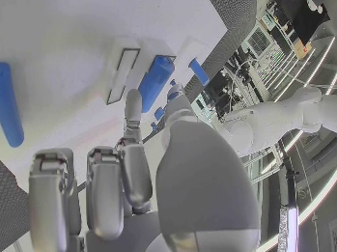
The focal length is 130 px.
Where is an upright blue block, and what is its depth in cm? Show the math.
Pixel: (155, 81)
Opposite edges: (144, 77), (162, 88)
Size in the image = √((162 − 144)² + (88 − 77)²) = 21 px
Physical size ≈ 2.2 cm
Distance from the camera = focal length × physical size / size in the image = 130 × 2.2 / 21 = 13.6 cm
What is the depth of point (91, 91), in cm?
11.7
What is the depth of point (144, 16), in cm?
9.3
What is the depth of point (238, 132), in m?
0.302
